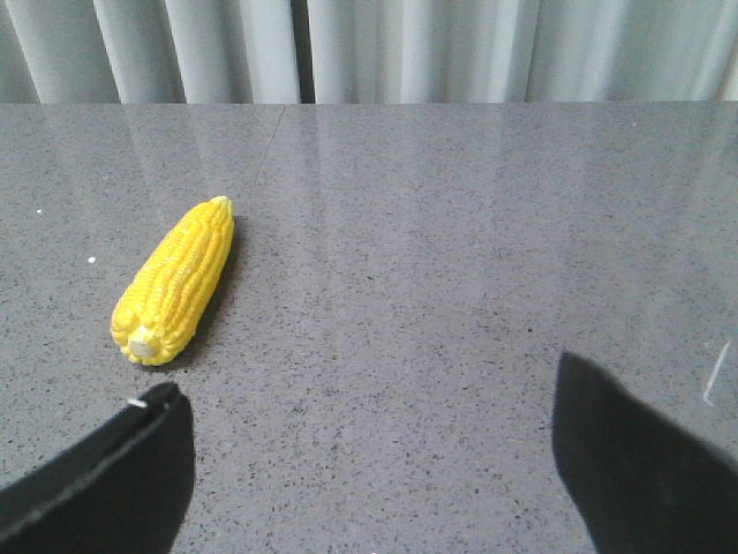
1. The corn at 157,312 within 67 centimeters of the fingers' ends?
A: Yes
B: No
A
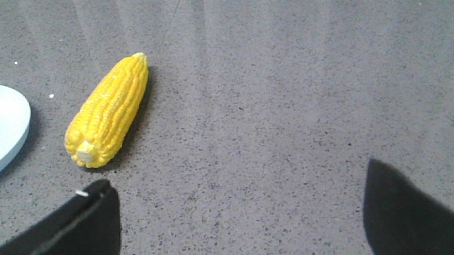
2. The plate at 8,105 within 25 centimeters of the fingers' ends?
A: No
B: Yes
A
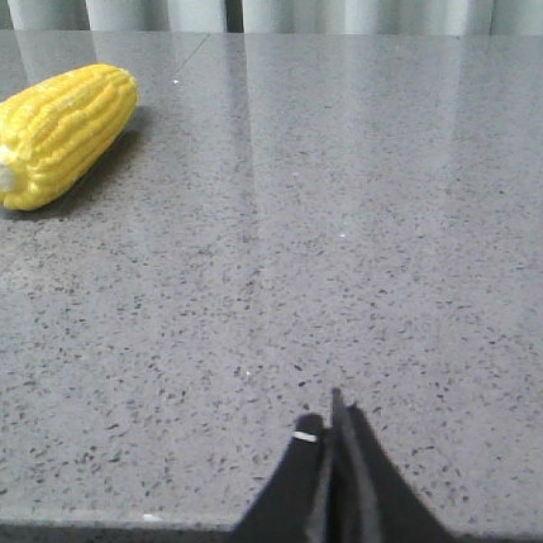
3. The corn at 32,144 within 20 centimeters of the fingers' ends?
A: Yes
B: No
B
